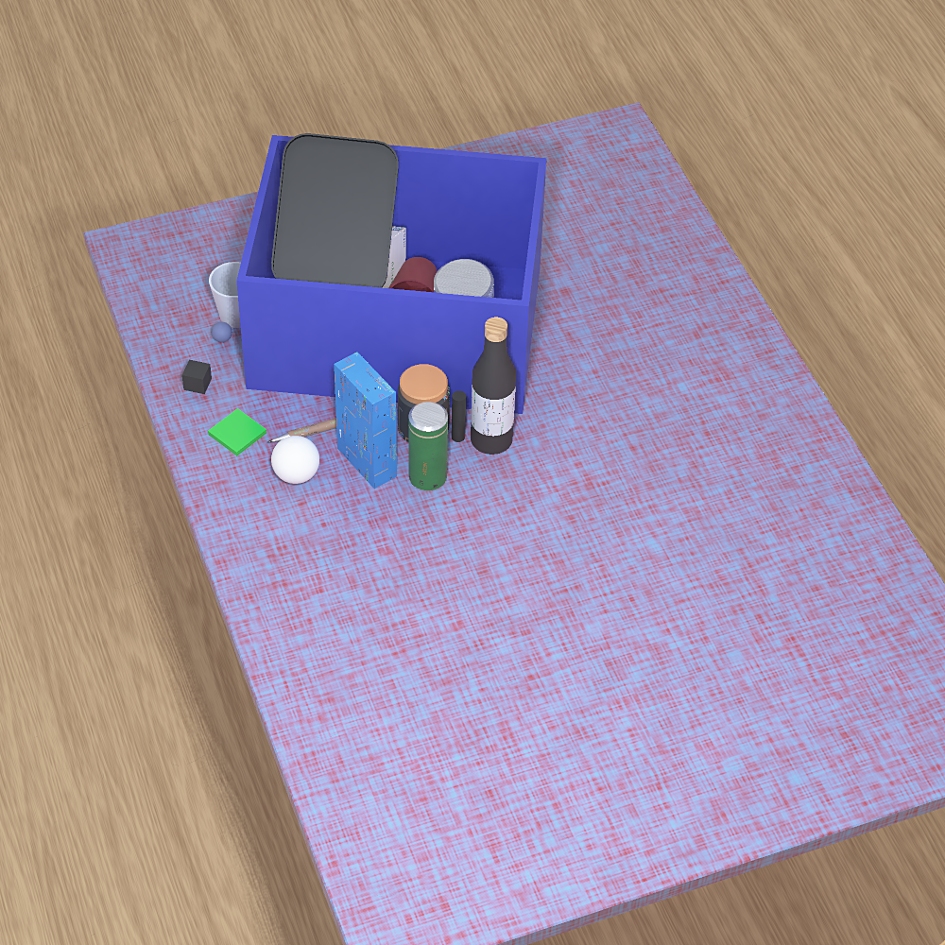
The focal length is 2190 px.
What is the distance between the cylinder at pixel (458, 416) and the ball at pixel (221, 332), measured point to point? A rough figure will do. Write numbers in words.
thirty-nine centimetres
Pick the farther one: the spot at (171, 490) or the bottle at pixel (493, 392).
the spot at (171, 490)
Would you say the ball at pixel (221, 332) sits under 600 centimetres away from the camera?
yes
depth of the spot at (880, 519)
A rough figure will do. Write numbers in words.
three hundred two centimetres
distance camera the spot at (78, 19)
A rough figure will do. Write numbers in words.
four hundred sixty-five centimetres
